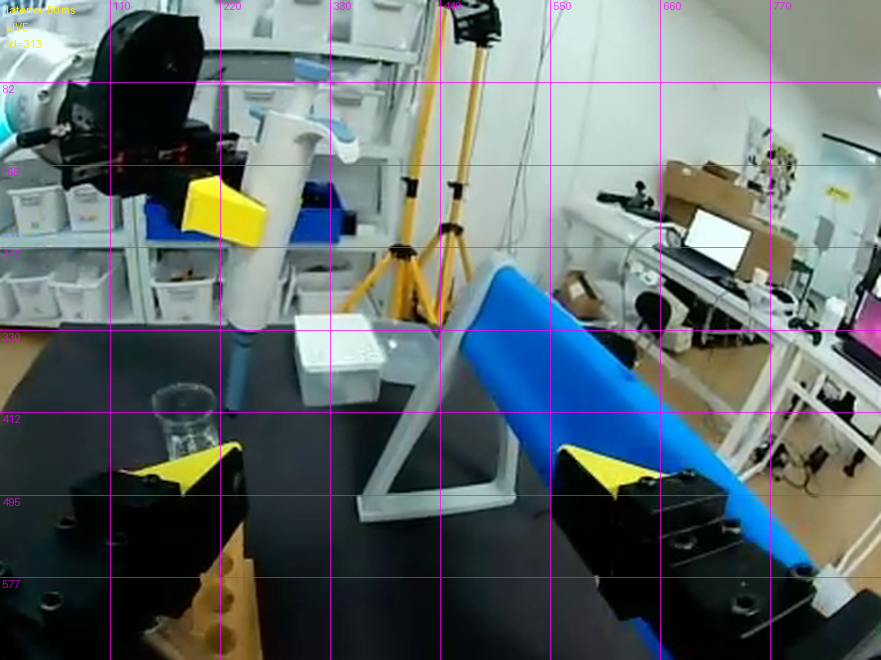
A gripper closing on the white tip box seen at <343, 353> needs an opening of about eleven centimetres.
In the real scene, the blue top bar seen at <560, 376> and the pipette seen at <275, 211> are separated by sixteen centimetres, point to point.
